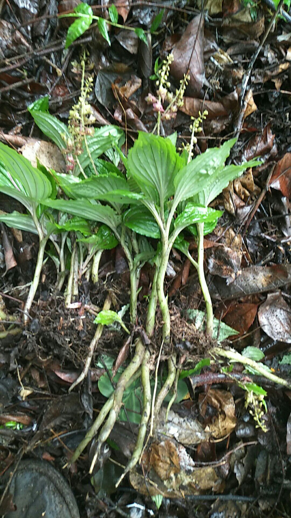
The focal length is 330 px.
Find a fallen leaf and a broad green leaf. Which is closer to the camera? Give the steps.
Fallen leaf: pixel (191, 55), depth ~ 36.2 cm
Broad green leaf: pixel (86, 211), depth ~ 31.6 cm
Comparison: 31.6 < 36.2
Answer: broad green leaf
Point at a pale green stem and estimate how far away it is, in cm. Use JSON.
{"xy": [204, 281], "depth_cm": 33.6}
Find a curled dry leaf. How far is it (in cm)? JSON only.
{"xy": [174, 473], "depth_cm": 33.1}
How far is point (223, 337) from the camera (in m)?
0.349
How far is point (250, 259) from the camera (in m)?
0.371
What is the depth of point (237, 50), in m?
0.383
